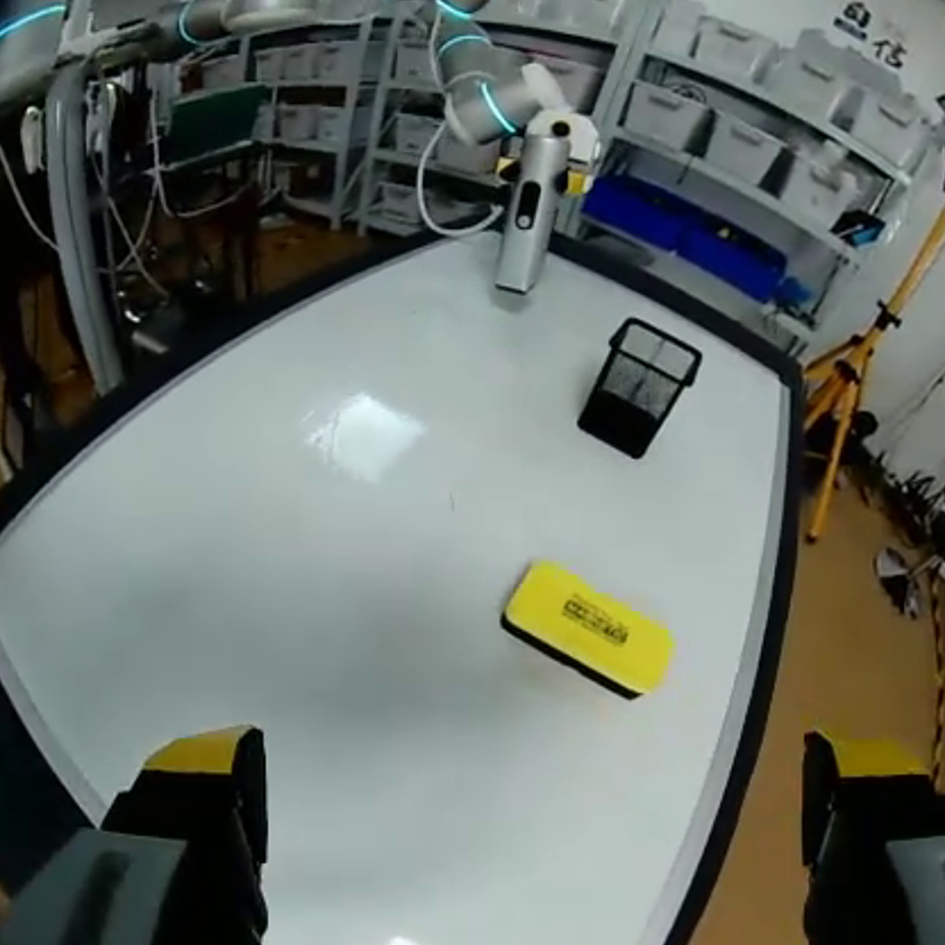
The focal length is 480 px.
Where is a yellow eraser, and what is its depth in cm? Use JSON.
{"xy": [584, 628], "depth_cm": 29.9}
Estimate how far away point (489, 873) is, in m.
0.218
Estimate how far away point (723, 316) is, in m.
0.754
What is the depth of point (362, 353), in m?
0.439
